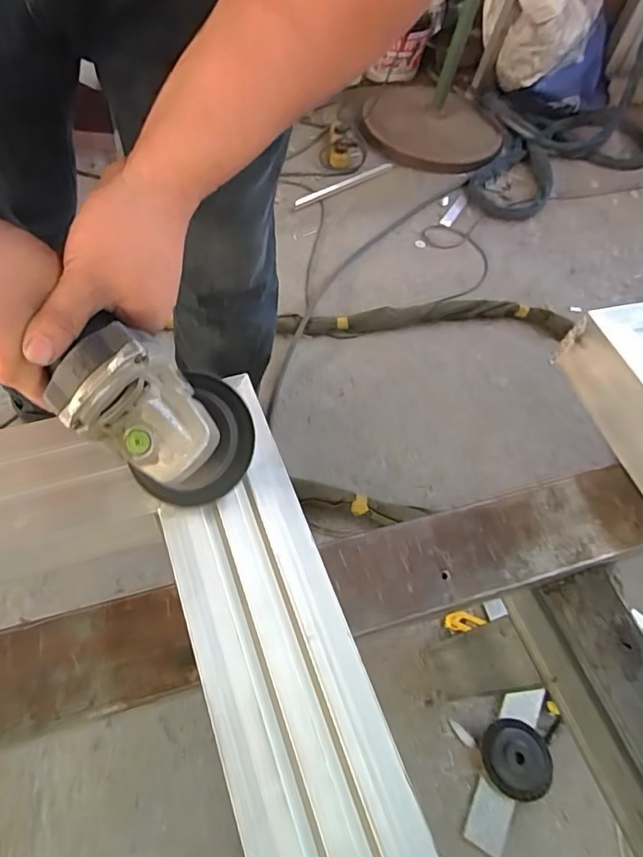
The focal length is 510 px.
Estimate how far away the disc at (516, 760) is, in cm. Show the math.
Endpoints: (516, 719), (516, 801)
Real span ≈ 11.5 cm
Apparent span = 801 − 719 = 82 px
Depth = focal length × real span ÷ apparent span = 510 × 11.5 ÷ 82 = 71.5 cm
